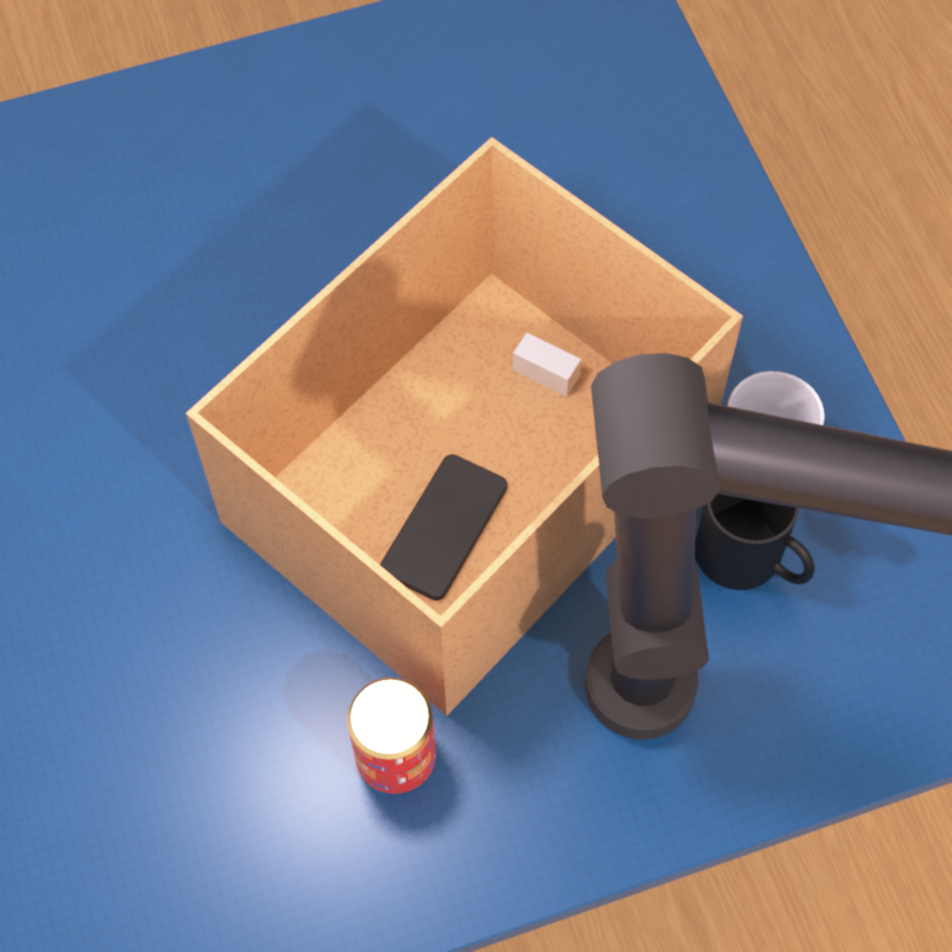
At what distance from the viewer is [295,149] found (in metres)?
1.897

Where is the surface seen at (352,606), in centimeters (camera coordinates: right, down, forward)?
(-11.2, 11.9, 156.0)

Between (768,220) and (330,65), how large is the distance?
526 millimetres

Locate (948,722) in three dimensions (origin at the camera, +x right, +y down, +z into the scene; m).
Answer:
(0.438, 0.228, 1.594)

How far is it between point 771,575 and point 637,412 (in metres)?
0.567

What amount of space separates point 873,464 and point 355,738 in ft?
1.740

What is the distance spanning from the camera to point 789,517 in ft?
5.284

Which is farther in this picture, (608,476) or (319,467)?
(319,467)

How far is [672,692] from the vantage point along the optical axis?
5.157 ft

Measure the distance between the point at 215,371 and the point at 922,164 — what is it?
1.465 m

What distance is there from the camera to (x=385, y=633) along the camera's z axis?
154.5 centimetres

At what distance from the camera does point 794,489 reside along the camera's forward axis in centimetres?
117.5

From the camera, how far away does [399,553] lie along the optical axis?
1662 mm

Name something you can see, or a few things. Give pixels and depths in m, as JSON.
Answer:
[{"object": "can", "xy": [392, 735], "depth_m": 1.476}, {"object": "block", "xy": [546, 364], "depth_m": 1.727}]

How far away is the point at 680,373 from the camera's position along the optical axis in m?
1.147

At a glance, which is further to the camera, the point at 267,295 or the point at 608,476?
the point at 267,295

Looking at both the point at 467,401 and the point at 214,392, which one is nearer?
the point at 214,392

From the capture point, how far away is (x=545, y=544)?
1494 millimetres
